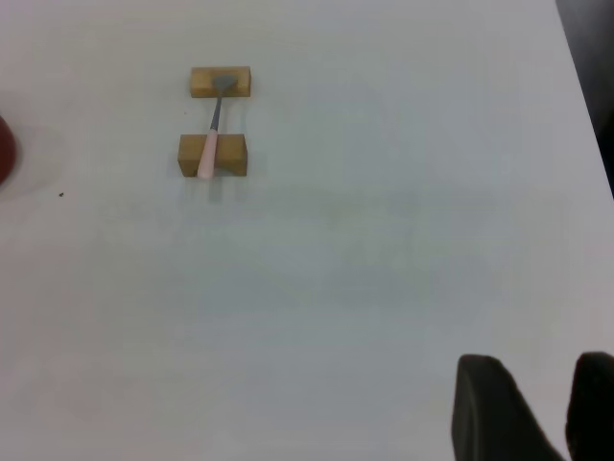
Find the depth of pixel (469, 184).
54.8 centimetres.
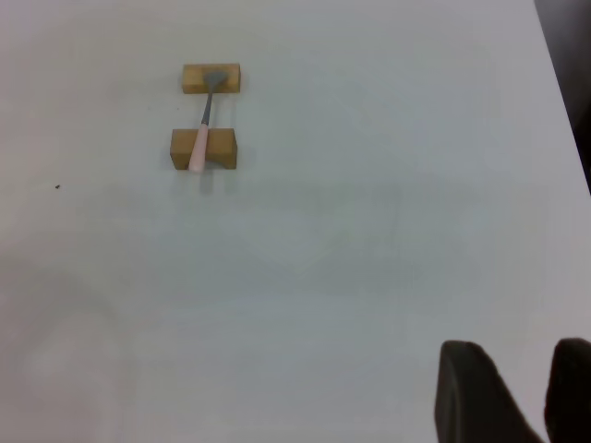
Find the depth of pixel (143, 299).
49.2 centimetres.
